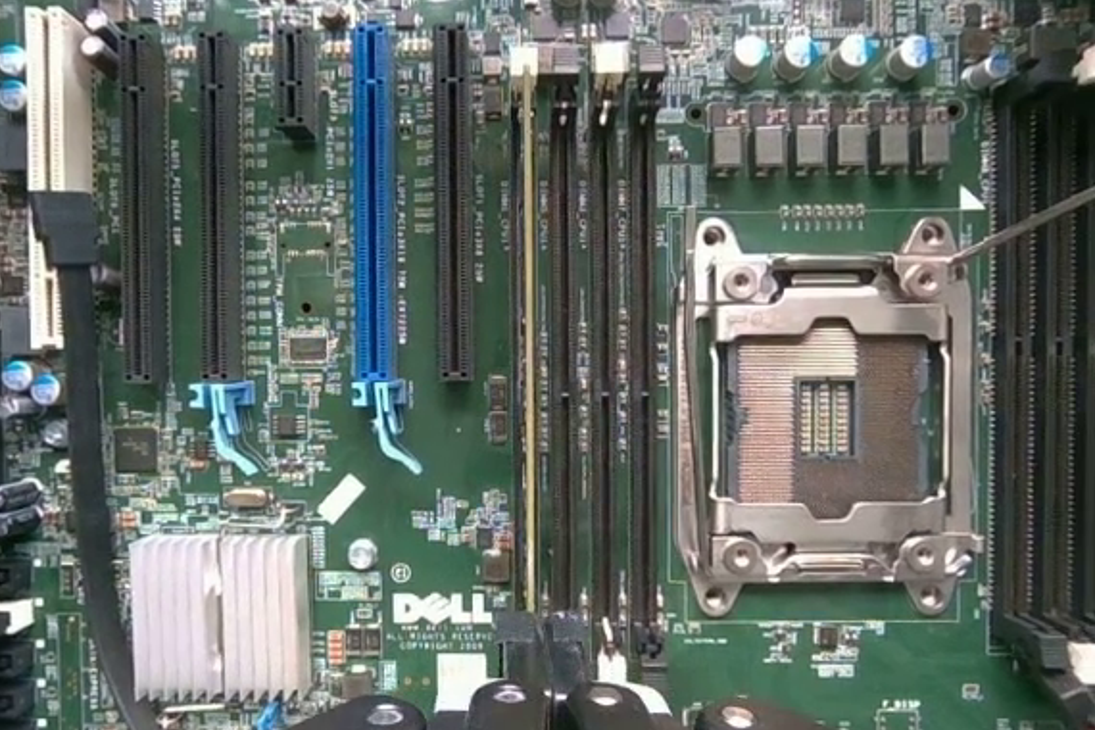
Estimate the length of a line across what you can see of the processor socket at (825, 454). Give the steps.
True span ~ 8.3 cm
Edges: (824, 257), (827, 581)
Span in the image = sqrt((827 - 824)**2 + (581 - 257)**2) = 324 px
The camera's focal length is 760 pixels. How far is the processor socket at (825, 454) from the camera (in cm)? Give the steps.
Depth = focal length * true span / span in the image = 760 * 8.3 / 324 = 19.5 cm
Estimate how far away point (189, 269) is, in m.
0.202
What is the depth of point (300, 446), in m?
0.202
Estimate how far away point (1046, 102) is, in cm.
18.6
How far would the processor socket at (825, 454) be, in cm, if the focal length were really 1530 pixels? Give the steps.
Depth = focal length * true span / span in the image = 1530 * 8.3 / 324 = 39.2 cm
